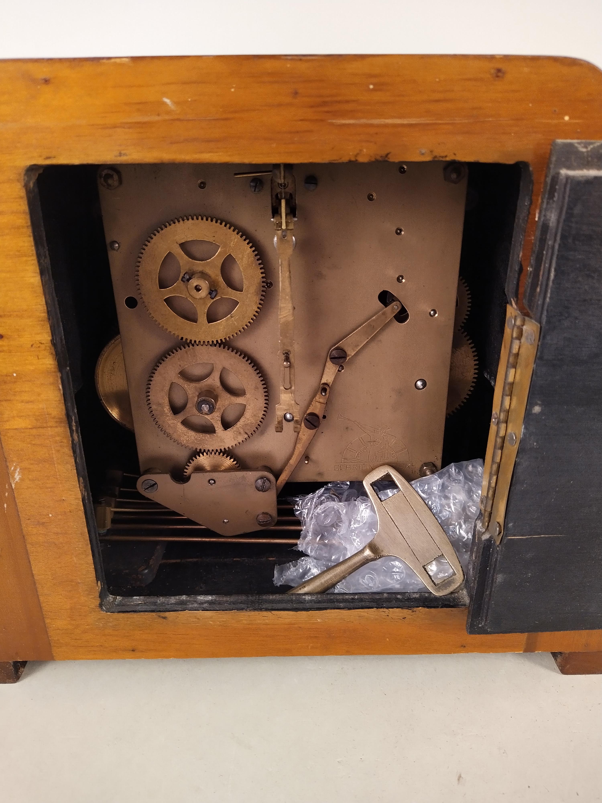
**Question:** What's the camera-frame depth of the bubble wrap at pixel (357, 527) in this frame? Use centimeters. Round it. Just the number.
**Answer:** 37

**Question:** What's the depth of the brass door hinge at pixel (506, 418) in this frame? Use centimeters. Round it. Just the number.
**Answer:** 30

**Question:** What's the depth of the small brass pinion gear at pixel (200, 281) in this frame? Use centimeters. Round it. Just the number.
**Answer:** 33

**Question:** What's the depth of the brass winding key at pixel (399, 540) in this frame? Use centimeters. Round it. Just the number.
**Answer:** 34

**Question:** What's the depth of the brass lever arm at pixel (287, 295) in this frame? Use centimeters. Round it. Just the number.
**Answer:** 32

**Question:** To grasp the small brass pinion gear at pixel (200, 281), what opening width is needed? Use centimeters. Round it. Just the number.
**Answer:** 5

